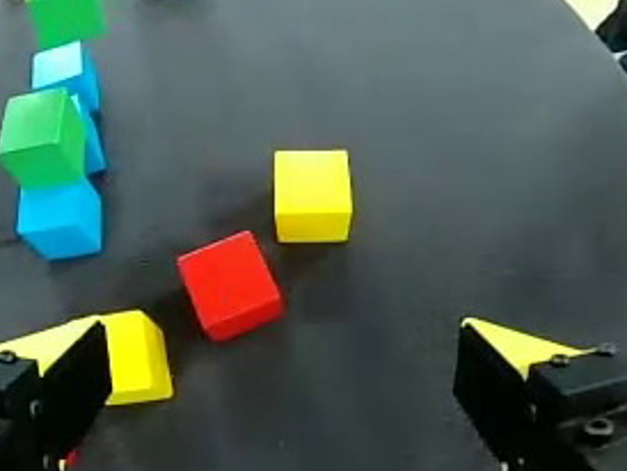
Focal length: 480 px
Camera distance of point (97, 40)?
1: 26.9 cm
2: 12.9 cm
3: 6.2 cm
1
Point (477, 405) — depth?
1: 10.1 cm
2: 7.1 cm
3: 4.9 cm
1
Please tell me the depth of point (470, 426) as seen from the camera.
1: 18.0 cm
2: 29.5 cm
1
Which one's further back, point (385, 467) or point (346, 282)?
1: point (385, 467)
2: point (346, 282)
2
